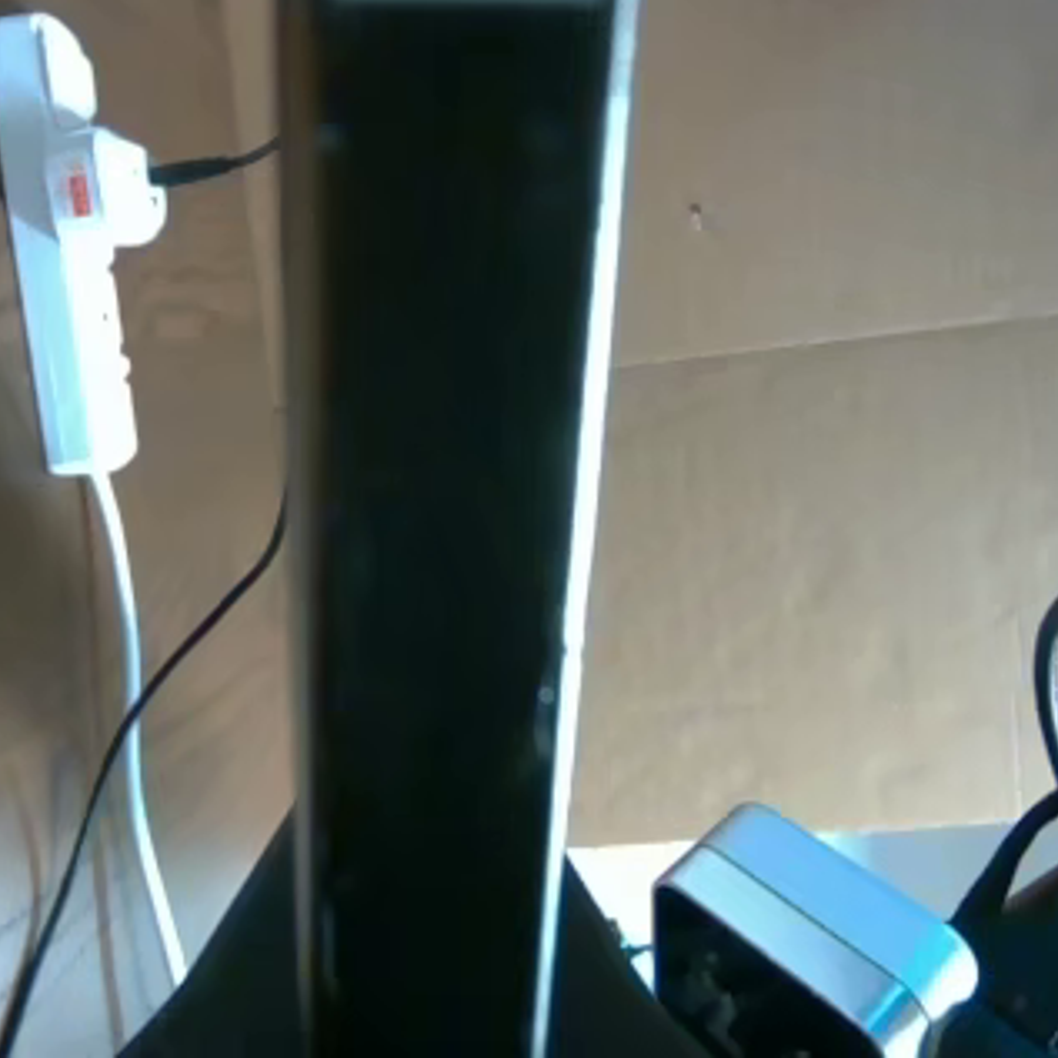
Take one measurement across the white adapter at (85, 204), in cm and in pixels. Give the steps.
Physical size: about 21.1 cm
Endpoints: (57, 23), (126, 461)
Size in pixels = sqrt((126 - 57)^2 + (461 - 23)^2) = 443 px
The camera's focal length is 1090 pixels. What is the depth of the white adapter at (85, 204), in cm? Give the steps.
Distance = focal length * physical size / size in pixels = 1090 * 21.1 / 443 = 51.9 cm
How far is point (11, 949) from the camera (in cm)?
42.6
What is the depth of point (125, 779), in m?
0.556
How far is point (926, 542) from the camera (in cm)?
90.2
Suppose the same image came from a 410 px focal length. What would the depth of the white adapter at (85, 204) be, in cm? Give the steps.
Distance = focal length * physical size / size in pixels = 410 * 21.1 / 443 = 19.5 cm
